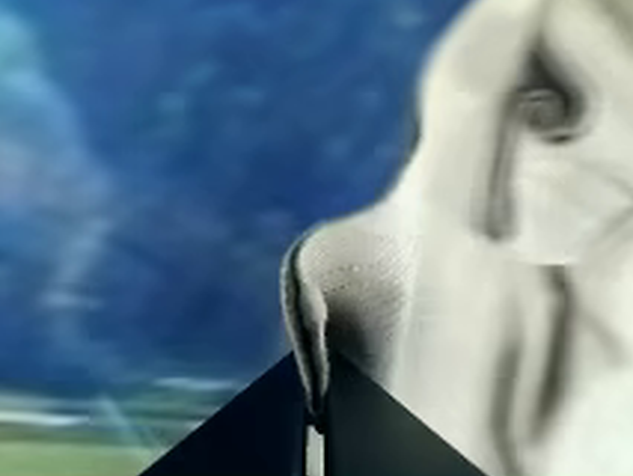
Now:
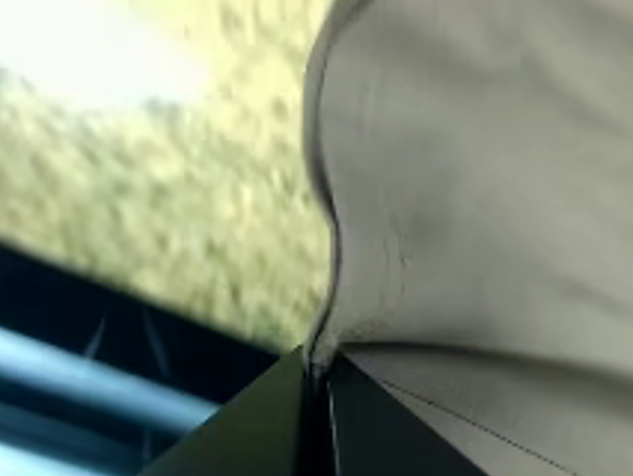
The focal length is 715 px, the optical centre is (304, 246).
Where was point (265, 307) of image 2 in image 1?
out of view
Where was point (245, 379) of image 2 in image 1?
out of view
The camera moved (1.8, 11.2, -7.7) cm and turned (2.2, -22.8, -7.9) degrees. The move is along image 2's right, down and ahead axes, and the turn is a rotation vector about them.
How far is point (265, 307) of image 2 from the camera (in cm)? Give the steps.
Match in image 1: out of view, so can't triangulate
Estimated depth ≈ 28.4 cm
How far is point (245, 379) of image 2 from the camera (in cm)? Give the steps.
Match in image 1: out of view, so can't triangulate
Estimated depth ≈ 29.2 cm
